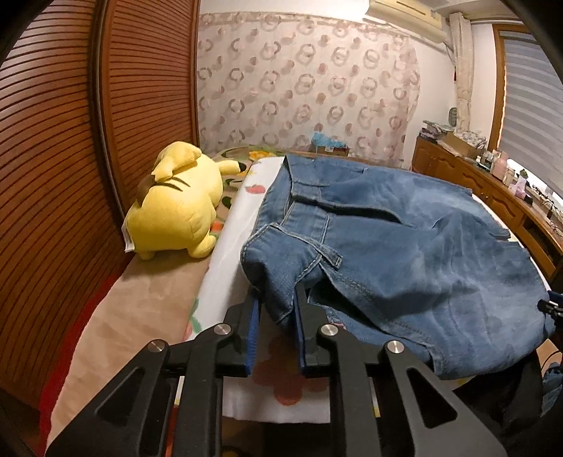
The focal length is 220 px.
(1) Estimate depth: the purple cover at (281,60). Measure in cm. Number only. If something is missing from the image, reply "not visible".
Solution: not visible
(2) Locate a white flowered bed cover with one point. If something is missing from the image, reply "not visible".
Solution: (225,253)
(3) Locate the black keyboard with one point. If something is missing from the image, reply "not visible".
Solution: not visible
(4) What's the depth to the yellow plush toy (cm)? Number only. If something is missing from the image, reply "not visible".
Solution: 42.6
